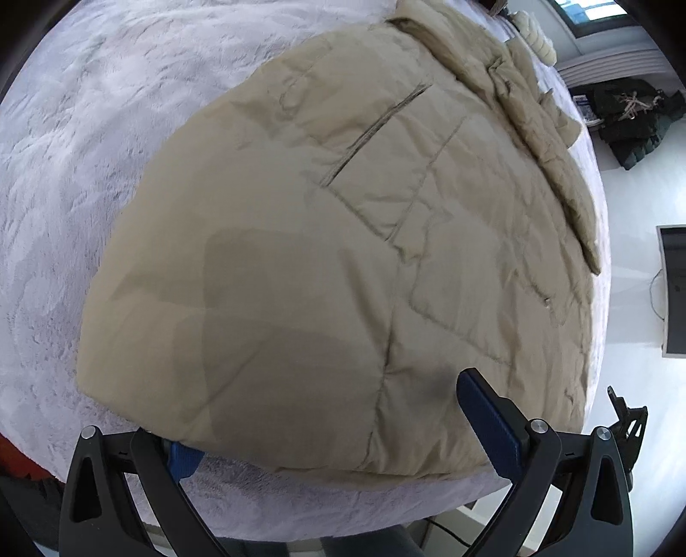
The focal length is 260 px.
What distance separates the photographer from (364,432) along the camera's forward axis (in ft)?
0.27

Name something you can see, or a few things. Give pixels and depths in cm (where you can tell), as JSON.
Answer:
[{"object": "beige quilted jacket", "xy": [300, 240], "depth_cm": 7.9}, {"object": "pale lilac plush bed cover", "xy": [64, 172]}]

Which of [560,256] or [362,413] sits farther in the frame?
[560,256]

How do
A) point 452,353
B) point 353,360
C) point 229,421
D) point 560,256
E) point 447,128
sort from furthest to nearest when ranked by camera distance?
point 560,256
point 447,128
point 452,353
point 353,360
point 229,421

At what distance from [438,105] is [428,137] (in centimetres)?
4.1

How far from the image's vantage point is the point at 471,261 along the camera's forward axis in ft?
0.41

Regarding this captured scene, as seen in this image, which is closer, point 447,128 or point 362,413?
point 362,413

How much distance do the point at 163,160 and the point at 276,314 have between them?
0.06m

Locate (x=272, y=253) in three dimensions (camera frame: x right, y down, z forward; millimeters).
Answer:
(-21, -11, 74)

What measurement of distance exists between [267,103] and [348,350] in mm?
96

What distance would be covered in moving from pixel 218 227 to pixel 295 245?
0.02m

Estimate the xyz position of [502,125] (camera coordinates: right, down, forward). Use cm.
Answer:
(15.6, -16.5, 18.9)

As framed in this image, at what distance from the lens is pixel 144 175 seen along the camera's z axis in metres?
0.06

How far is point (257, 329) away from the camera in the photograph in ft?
0.23

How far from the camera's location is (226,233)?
68 mm

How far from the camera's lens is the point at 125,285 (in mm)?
54

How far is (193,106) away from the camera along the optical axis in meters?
0.09

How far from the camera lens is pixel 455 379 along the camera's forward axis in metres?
0.11
